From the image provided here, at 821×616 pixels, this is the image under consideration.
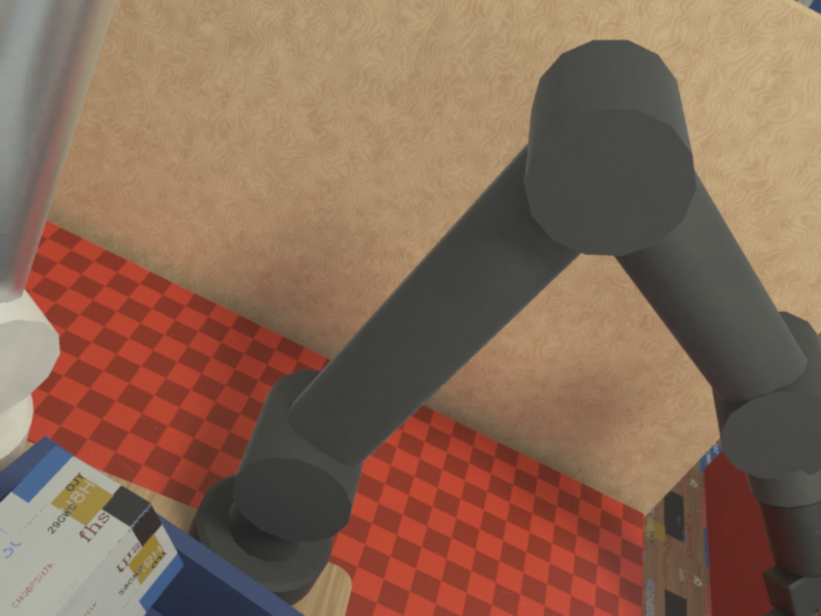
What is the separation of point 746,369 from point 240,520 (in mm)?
351

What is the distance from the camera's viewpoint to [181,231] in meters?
0.870

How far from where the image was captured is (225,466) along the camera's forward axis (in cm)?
75.6

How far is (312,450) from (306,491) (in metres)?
0.028

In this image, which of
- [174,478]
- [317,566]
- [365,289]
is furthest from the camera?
[365,289]

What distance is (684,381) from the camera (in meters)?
0.843

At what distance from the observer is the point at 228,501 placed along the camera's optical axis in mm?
687

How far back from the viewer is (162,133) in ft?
2.676

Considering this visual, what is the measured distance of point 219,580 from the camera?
0.594m

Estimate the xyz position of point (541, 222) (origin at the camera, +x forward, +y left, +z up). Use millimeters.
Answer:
(454, -64, 42)

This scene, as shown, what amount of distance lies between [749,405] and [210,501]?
378 millimetres

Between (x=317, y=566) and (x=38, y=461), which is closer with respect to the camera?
(x=38, y=461)

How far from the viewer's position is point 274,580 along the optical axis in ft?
2.150

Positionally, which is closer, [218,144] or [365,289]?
[218,144]

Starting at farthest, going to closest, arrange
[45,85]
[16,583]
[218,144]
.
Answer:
[218,144] → [45,85] → [16,583]

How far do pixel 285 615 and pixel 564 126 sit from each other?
0.357 metres

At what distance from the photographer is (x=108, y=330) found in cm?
81.0

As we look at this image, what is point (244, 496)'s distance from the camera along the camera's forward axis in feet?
1.988

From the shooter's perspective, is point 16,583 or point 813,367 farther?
point 813,367

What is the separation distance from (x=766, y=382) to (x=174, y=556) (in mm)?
365

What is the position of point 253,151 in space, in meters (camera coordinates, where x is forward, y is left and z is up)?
(0.806, 0.135, 0.134)

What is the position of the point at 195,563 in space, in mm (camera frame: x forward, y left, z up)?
(596, 137, -162)

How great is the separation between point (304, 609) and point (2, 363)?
0.278 metres
